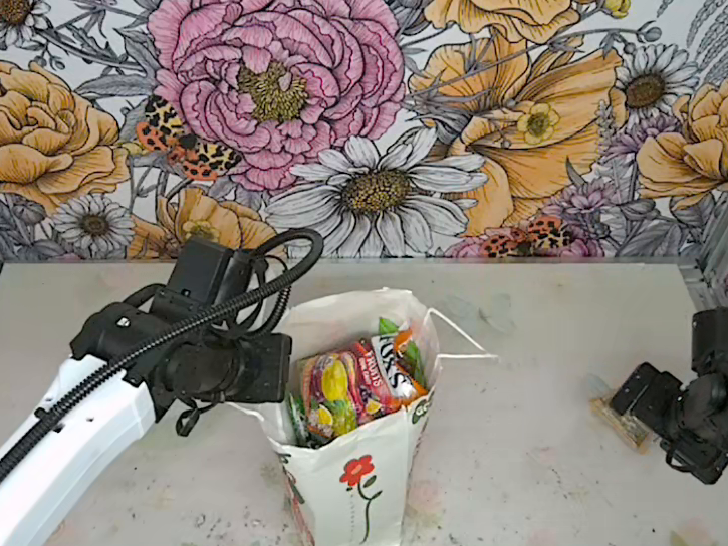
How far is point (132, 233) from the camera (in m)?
1.220
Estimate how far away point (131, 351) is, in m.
0.508
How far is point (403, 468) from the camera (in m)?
0.791
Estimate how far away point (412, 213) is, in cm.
120.1
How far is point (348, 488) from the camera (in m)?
0.782
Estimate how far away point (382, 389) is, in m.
0.813
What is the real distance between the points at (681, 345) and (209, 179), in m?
0.685
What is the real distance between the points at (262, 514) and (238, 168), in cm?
50.6
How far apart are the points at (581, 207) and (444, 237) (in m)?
0.218
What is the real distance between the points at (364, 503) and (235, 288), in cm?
31.0
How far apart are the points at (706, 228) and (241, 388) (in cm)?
91.3
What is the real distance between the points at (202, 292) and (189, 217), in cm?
63.1
